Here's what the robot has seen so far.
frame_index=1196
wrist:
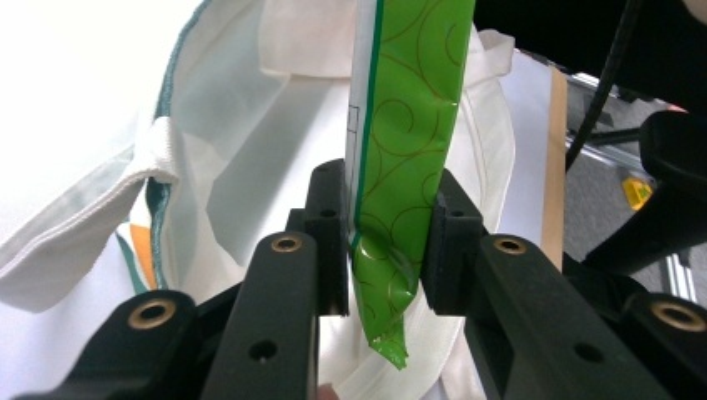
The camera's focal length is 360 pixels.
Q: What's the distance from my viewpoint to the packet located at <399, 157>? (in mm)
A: Approx. 87 mm
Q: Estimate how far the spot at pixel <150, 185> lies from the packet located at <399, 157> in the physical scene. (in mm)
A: Approx. 80 mm
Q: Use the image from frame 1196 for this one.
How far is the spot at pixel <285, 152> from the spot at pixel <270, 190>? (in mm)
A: Approx. 36 mm
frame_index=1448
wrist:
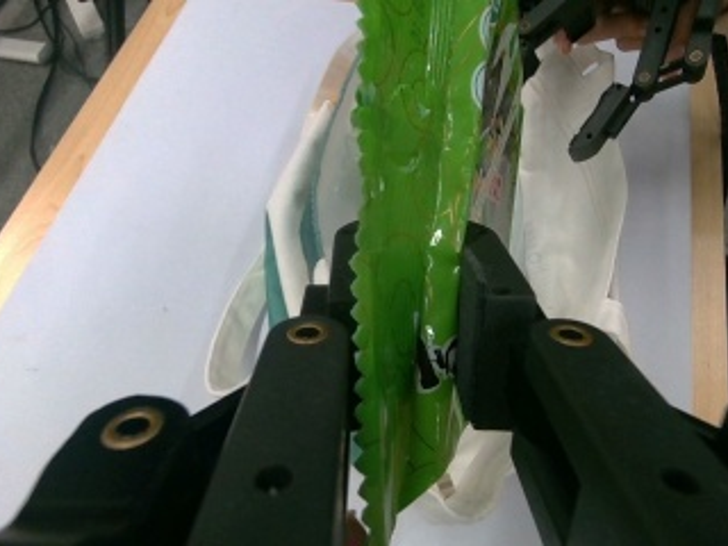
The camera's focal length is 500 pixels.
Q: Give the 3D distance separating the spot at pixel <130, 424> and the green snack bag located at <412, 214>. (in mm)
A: Approx. 56 mm
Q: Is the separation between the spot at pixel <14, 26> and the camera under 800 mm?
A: No
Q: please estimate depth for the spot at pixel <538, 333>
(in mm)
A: Approx. 78 mm
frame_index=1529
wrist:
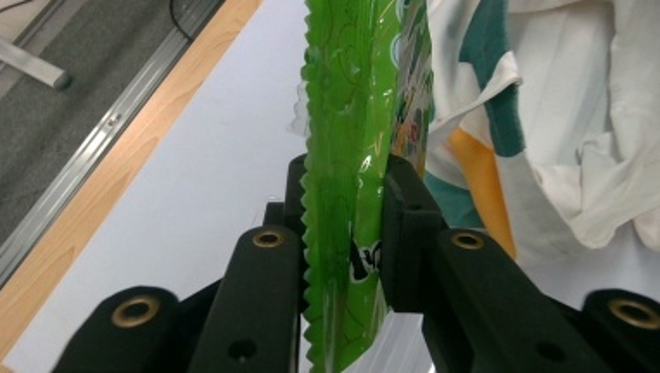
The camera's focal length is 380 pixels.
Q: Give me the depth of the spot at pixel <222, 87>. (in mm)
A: Approx. 411 mm
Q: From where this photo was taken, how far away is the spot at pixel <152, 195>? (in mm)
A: Approx. 369 mm
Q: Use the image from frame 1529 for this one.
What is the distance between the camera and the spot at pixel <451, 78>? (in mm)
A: Approx. 310 mm
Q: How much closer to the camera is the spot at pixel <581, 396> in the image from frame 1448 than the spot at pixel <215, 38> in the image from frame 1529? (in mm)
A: 395 mm
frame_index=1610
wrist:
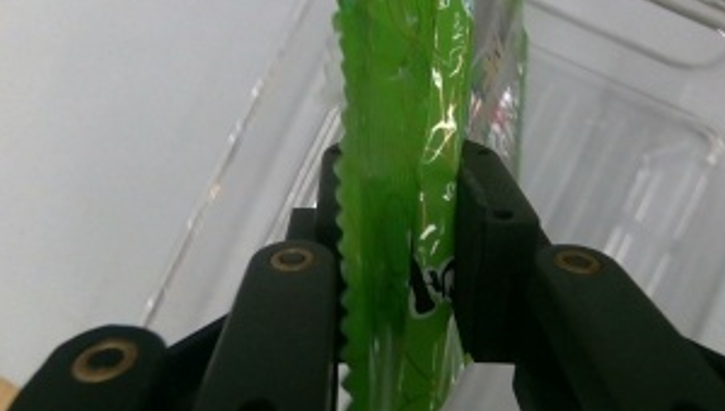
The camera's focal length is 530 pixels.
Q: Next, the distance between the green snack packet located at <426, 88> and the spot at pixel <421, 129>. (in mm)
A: Approx. 7 mm
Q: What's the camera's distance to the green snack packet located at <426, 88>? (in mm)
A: Approx. 93 mm
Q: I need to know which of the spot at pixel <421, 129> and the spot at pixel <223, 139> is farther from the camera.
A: The spot at pixel <223, 139>
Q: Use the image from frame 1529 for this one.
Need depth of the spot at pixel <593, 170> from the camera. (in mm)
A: Approx. 305 mm
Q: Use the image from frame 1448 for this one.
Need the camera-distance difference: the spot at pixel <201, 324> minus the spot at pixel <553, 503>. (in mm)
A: Approx. 299 mm
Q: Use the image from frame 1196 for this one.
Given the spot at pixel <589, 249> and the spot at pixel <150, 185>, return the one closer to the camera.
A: The spot at pixel <150, 185>
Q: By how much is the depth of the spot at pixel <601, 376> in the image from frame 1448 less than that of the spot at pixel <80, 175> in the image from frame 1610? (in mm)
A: 166 mm
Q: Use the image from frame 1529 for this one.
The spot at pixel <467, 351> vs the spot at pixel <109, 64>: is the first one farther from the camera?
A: No
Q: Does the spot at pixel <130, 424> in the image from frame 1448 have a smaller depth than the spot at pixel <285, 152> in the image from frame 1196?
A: Yes
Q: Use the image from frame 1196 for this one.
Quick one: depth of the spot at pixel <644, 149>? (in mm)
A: Approx. 349 mm
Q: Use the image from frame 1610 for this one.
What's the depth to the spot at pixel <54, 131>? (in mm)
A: Approx. 235 mm
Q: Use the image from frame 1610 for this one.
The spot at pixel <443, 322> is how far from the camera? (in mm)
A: Approx. 100 mm
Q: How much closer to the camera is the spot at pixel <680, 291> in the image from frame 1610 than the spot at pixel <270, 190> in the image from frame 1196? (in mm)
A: 58 mm
